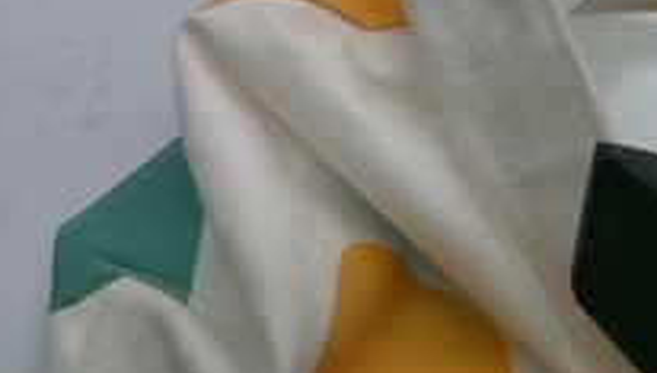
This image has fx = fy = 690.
Prompt: Is the spot at pixel <103, 17> located more distant from the camera compared to the bag at <416, 282>? True or false?
Response: true

Prompt: Estimate the real-world distance between the bag at <416, 282> and the spot at pixel <256, 84>. Answer in mm.
Response: 68 mm

Prompt: How far does the spot at pixel <384, 173> lie from the point of view of this shot (mm)?
Response: 174 mm

Prompt: depth from camera for the spot at pixel <397, 87>
Answer in mm.
Response: 189 mm

Prompt: So is the spot at pixel <74, 167> further from the camera than 200 mm, would you say? True or false?
Response: true

Prompt: what depth is the spot at pixel <132, 336> at
Answer in mm.
Response: 166 mm

Prompt: Find the real distance, not the image one, between the spot at pixel <103, 17> and the spot at pixel <132, 336>. Answer in mm.
Response: 219 mm

